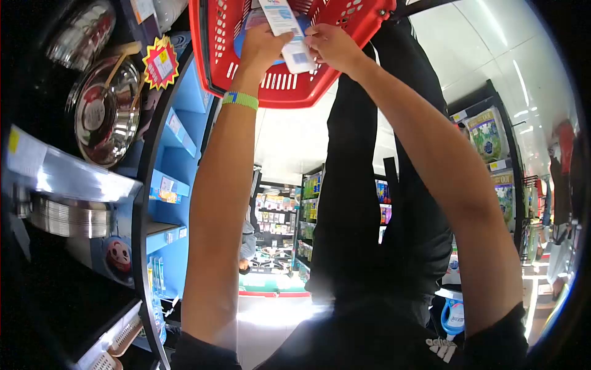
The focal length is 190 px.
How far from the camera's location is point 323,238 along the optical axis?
1.322ft

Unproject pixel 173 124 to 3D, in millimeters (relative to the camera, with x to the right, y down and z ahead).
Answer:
(-396, -176, 490)

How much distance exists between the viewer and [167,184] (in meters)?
0.51

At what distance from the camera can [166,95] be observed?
346 mm

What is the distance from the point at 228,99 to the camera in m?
0.23

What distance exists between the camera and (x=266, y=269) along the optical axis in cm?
397.2

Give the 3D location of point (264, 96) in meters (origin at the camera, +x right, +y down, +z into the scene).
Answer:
(-0.093, -0.236, 0.494)

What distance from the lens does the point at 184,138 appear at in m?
0.64

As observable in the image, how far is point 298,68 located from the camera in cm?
30.0

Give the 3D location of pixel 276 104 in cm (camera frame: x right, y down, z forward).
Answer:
(-5.7, -20.4, 48.8)

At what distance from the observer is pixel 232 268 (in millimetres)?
207

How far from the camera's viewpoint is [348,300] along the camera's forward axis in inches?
14.32
